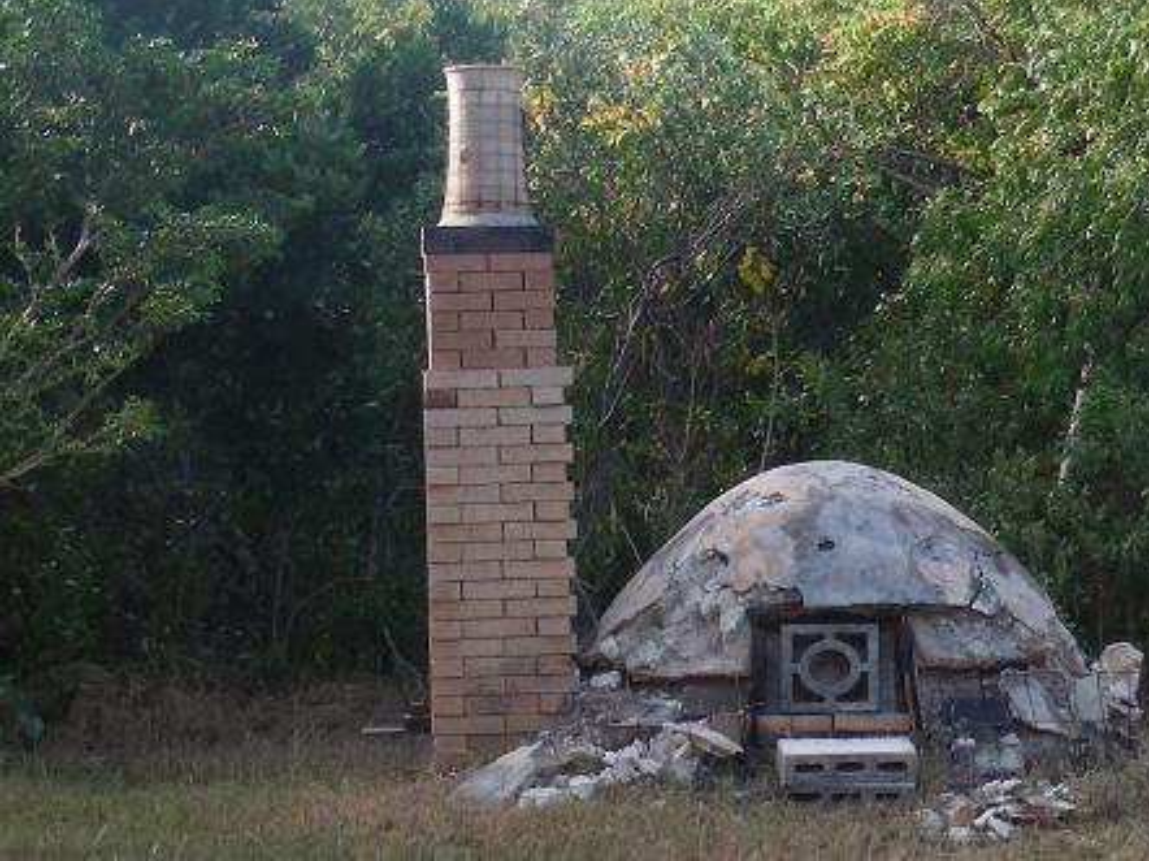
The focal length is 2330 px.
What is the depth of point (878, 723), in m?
9.109
